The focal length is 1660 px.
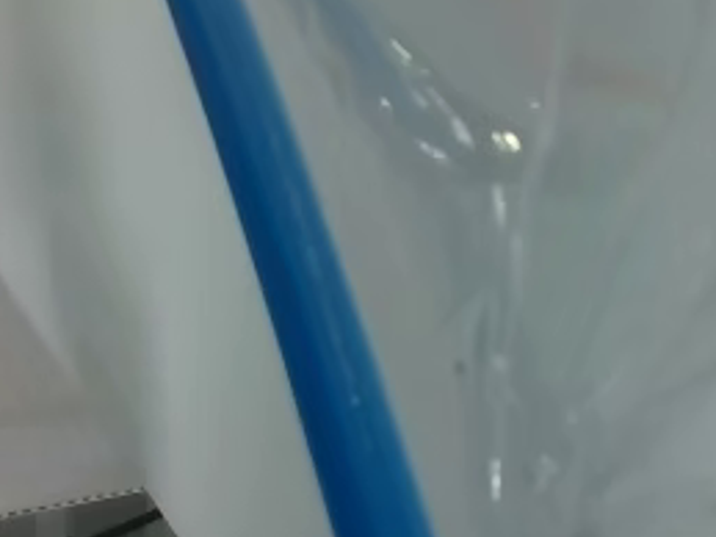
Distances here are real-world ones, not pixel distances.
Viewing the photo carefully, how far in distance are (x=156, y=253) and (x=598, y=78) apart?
304 millimetres

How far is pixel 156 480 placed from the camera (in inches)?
25.62

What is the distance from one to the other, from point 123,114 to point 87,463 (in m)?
1.054

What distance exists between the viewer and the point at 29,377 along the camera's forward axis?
1.599 metres

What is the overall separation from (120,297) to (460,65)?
301 millimetres

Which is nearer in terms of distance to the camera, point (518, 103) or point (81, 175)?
point (518, 103)

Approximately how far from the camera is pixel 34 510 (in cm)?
167.6

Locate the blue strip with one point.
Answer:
[261, 217]

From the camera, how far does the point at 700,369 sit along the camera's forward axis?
318mm

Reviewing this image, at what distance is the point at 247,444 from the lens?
21.96 inches

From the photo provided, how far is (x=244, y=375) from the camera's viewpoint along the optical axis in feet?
1.816

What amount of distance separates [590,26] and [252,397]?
23.6cm

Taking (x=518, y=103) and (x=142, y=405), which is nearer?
(x=518, y=103)

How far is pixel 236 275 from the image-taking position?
551 mm

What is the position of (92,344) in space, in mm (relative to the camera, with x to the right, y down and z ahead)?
(-109, 32, 707)

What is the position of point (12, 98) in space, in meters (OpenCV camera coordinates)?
(-0.157, -0.078, 0.782)

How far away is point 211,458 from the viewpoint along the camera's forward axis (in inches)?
23.32
